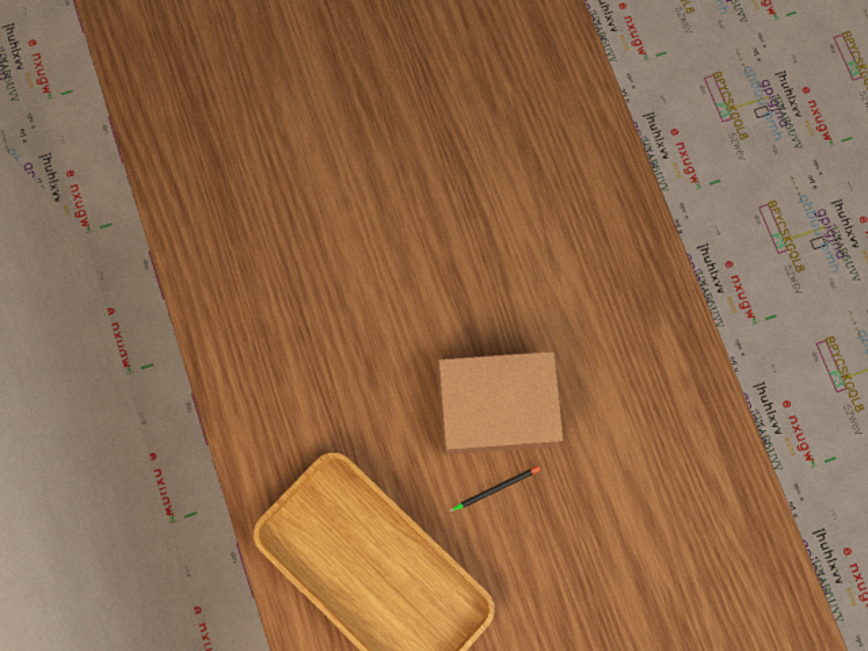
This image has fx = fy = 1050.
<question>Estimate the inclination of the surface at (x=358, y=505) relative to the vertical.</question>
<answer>90 deg</answer>
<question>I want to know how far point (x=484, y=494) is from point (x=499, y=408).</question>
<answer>4.2 inches</answer>
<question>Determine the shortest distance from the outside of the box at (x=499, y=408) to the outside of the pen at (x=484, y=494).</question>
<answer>0.8 inches</answer>
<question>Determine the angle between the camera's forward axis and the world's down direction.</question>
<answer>12 deg</answer>
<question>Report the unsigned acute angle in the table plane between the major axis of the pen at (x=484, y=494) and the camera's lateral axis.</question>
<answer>25 deg</answer>
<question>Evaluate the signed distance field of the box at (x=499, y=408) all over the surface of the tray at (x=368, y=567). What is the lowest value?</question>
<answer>3.0 inches</answer>
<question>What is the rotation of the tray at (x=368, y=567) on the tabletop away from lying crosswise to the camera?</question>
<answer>43 deg</answer>
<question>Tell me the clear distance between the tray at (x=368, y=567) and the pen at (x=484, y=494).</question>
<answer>1.4 inches</answer>
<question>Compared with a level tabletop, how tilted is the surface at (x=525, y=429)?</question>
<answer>0 deg</answer>
